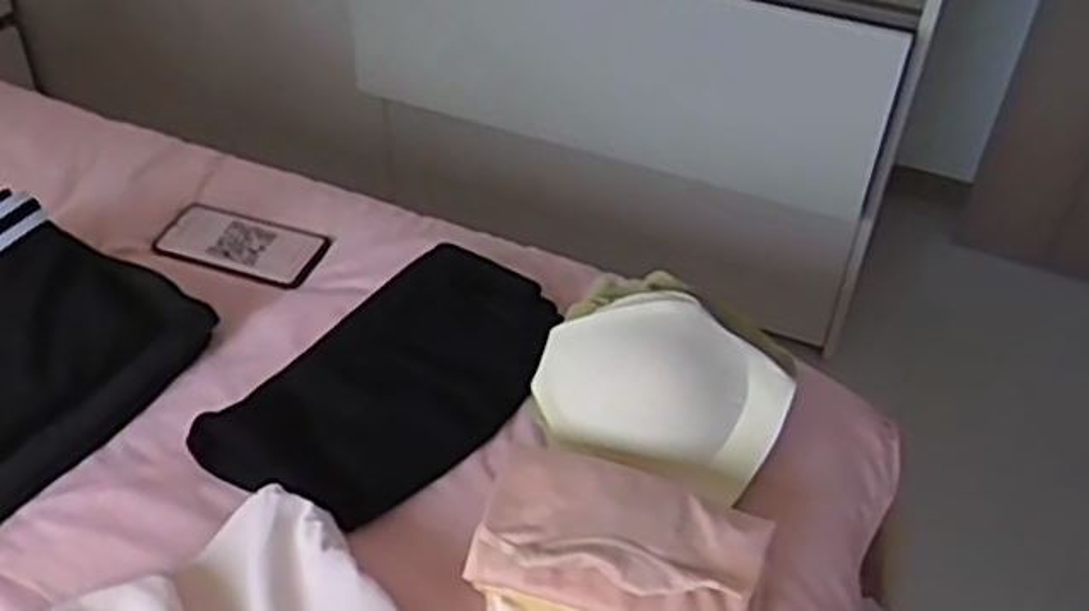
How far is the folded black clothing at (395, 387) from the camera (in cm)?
82.9
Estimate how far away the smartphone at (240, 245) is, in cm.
101.0
